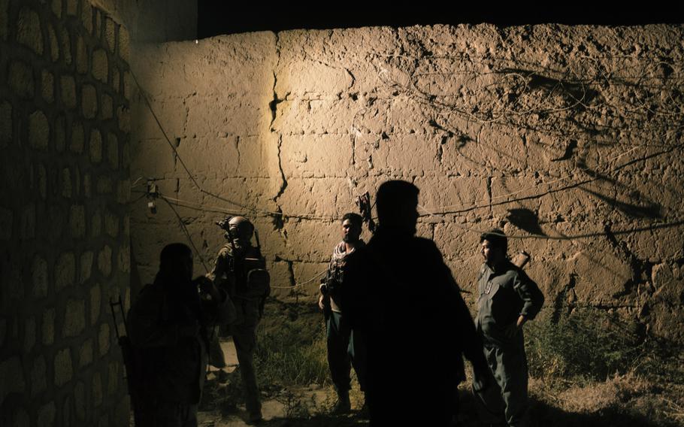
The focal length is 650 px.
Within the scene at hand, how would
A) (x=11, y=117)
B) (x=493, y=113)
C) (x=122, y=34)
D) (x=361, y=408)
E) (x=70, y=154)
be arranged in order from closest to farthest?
(x=11, y=117)
(x=70, y=154)
(x=122, y=34)
(x=361, y=408)
(x=493, y=113)

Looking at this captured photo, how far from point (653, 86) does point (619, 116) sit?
0.46 metres

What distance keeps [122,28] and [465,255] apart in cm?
423

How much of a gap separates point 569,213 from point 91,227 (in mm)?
4909

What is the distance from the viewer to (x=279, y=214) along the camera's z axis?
7.72 metres

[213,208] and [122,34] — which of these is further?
[213,208]

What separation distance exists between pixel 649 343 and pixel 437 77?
11.9ft

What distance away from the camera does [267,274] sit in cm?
568

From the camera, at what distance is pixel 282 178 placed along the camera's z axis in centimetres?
769

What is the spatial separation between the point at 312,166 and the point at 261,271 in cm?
223

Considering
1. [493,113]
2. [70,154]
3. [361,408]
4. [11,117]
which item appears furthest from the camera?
[493,113]

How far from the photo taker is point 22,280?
11.5ft

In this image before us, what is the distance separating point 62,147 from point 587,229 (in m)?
5.31

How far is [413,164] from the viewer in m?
7.34

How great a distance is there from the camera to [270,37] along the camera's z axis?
25.4 feet

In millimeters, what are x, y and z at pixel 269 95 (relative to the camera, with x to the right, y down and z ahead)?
(-855, -1386, 7703)

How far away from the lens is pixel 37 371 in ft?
12.0

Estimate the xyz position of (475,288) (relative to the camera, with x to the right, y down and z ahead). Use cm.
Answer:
(148, 83, 725)

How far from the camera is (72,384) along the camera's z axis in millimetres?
4090

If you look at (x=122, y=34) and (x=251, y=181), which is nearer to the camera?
(x=122, y=34)

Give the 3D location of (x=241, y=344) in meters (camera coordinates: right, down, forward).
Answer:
(-0.88, 1.15, 5.73)

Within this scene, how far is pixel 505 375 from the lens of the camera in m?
5.00

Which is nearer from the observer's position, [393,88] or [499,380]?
[499,380]
